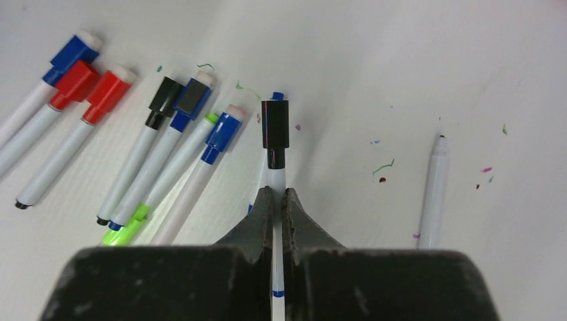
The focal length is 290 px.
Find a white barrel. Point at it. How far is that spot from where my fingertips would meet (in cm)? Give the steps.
Where the fingertips would meet: pixel (278, 194), depth: about 15.0 cm
White barrel: pixel (44, 177), depth: about 18.4 cm
Ahead = object depth - fingertip depth = 18.4 - 15.0 = 3.4 cm
Right of the fingertips: about -15.1 cm
Down from the fingertips: about -0.6 cm
Straight-line distance = sqrt(ahead^2 + right^2 + down^2) = sqrt(3.4^2 + (-15.1)^2 + (-0.6)^2) = 15.5 cm
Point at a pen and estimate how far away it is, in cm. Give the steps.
Position in the image: (117, 79)
Edges: (20, 208), (125, 69)
Size in pixels = sqrt((125 - 20)^2 + (208 - 69)^2) = 174 px
Real size: about 11.3 cm
Depth = focal length * real size / size in pixels = 290 * 11.3 / 174 = 18.8 cm
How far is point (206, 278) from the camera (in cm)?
3.2
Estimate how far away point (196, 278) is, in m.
0.03
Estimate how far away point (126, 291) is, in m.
0.03
